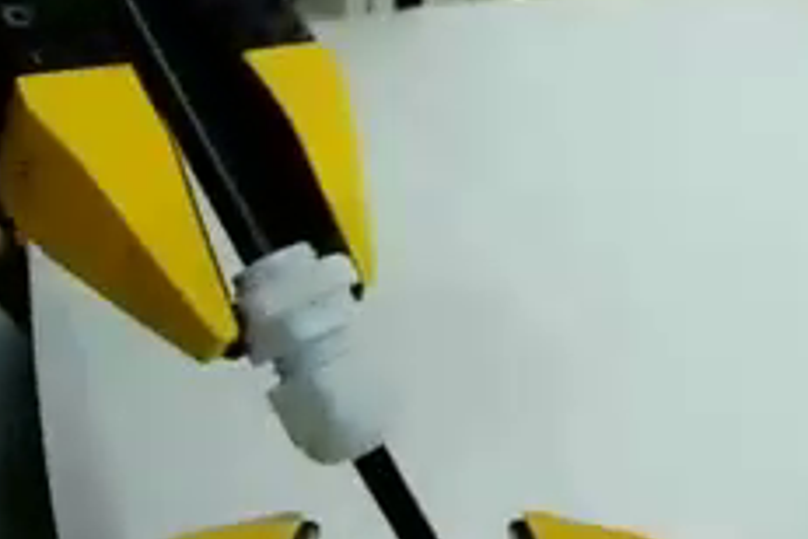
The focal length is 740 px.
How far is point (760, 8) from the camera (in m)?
0.77
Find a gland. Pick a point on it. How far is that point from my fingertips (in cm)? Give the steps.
Where the fingertips would meet: at (404, 503), depth ≈ 12.5 cm
Gland: at (299, 337), depth ≈ 10.4 cm
Ahead = object depth - fingertip depth = 10.4 - 12.5 = -2.1 cm
Right of the fingertips ≈ -1.6 cm
Down from the fingertips ≈ -3.7 cm
Total distance = √(ahead² + right² + down²) = √((-2.1)² + (-1.6)² + (-3.7)²) = 4.5 cm
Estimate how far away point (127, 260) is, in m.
0.10
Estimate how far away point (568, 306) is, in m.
0.37
